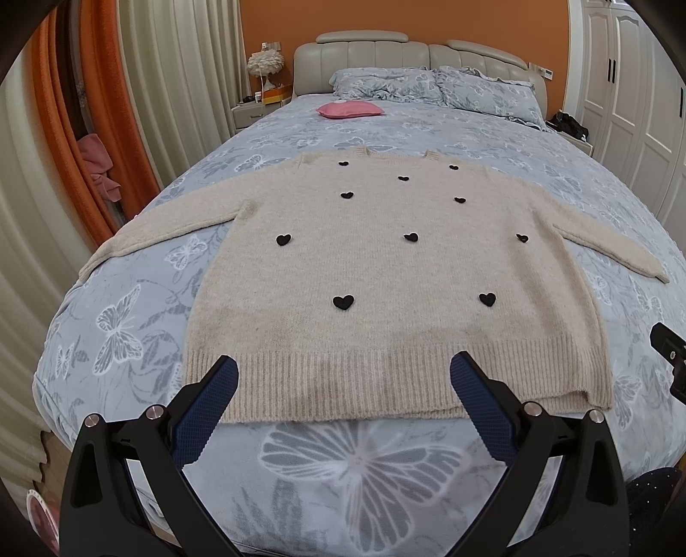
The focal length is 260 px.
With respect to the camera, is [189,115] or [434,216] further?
[189,115]

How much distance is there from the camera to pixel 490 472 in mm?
139

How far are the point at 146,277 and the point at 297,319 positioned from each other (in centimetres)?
24.8

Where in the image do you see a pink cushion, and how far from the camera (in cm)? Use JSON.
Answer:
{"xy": [350, 109], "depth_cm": 84.0}

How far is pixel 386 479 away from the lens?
0.15 m

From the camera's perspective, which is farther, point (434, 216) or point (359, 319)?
point (434, 216)

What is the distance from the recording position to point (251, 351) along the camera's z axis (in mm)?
229

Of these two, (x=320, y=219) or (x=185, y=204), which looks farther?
(x=185, y=204)

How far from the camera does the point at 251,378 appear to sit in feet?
0.69

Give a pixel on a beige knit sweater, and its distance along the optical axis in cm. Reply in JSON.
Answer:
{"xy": [386, 274], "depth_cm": 28.9}

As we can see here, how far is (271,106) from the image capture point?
1.51m

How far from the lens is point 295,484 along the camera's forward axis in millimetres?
147

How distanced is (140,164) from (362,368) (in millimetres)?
1336

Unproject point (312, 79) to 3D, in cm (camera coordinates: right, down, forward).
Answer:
(-19.6, -131.6, 138.3)

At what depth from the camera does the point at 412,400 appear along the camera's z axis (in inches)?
7.51

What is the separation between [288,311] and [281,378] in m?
0.07

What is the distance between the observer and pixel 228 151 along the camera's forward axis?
65.8cm

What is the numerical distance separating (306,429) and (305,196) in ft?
1.14

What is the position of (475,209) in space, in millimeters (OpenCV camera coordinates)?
(216, -112, 381)
